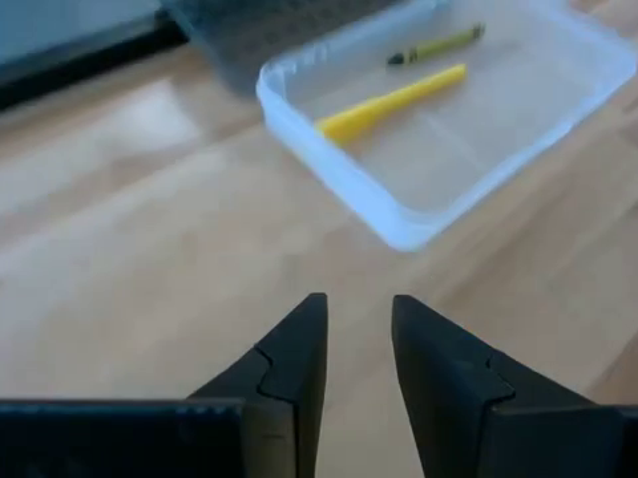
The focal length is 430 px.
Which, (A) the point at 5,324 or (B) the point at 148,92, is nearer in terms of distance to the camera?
(A) the point at 5,324

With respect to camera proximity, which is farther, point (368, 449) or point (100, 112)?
point (100, 112)

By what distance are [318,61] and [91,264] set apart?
6.76 inches

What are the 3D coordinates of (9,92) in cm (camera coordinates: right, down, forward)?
(-18.9, -9.0, 26.5)

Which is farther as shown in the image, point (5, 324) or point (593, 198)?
point (593, 198)

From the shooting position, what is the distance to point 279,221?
0.231 metres

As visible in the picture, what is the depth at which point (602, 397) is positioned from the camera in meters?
0.187

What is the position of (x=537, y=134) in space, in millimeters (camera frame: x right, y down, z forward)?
(139, -66, 271)

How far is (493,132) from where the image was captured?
0.888ft

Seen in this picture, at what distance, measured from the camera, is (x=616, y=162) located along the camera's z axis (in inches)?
10.45

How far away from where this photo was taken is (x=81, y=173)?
242 millimetres

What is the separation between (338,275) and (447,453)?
0.145 m

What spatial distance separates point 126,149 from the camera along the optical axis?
253 mm

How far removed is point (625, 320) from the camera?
0.682ft

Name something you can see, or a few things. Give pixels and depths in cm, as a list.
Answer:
- dark green pencil [433, 47]: 30.6 cm
- yellow pen [391, 104]: 27.3 cm

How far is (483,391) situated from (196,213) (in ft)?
0.643

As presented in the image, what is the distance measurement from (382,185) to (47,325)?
0.180 metres

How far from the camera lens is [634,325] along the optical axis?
0.206 m
